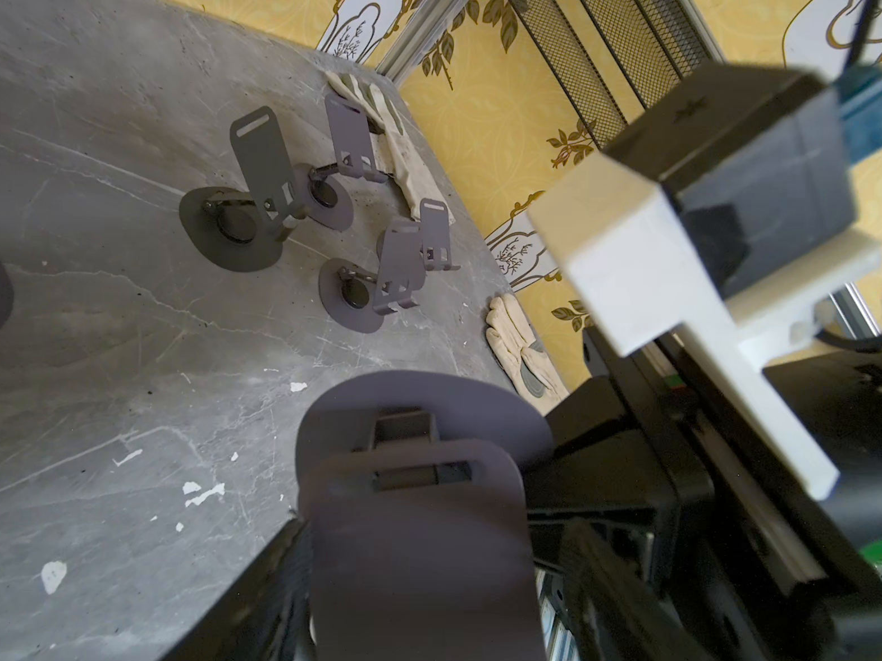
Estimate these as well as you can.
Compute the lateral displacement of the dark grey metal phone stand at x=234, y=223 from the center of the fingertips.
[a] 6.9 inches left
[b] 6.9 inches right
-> a
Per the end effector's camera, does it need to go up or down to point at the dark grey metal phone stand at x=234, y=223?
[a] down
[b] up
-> b
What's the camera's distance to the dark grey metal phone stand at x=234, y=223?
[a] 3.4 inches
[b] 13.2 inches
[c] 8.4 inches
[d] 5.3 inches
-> b
